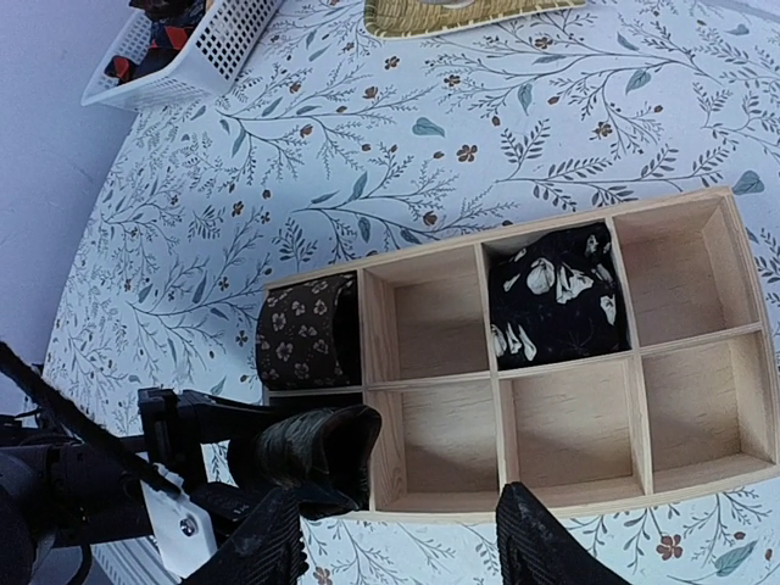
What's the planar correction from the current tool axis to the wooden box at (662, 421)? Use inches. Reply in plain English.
The gripper should go 6.4 inches right and 2.9 inches down.
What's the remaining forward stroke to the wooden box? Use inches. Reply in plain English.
Around 3.6 inches to go.
